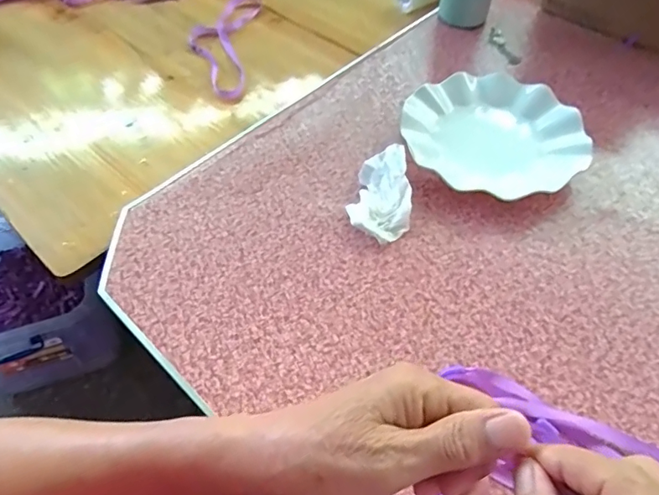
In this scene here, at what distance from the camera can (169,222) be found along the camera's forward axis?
478 mm

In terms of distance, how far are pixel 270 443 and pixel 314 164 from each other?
0.34m

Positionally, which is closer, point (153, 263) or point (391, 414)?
point (391, 414)

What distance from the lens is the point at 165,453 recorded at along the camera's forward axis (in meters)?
0.25

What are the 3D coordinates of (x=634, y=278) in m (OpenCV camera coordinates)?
(0.265, 0.027, 0.432)

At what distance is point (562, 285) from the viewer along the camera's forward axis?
1.408 feet

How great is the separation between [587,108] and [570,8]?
0.19 m

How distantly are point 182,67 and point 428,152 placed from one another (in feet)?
1.20

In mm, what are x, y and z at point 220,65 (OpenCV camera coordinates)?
(-148, -245, 672)

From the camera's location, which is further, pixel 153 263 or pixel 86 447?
pixel 153 263

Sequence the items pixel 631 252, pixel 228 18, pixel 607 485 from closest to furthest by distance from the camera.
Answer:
1. pixel 607 485
2. pixel 631 252
3. pixel 228 18

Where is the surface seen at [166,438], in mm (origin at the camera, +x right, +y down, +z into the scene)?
(-85, 100, 260)

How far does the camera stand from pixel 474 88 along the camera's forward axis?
56.1 centimetres

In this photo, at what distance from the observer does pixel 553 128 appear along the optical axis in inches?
20.91

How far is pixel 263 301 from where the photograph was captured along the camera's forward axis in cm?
42.5

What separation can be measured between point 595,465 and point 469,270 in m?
0.25

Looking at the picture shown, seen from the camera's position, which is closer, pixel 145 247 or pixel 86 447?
pixel 86 447

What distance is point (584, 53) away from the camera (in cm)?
62.6

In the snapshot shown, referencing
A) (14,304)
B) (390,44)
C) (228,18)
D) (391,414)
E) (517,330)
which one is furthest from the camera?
(14,304)

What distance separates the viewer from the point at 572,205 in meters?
0.48

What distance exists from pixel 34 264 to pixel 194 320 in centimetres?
95.5

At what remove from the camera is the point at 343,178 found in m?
0.51

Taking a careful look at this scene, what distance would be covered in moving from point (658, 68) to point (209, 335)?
61.9 centimetres
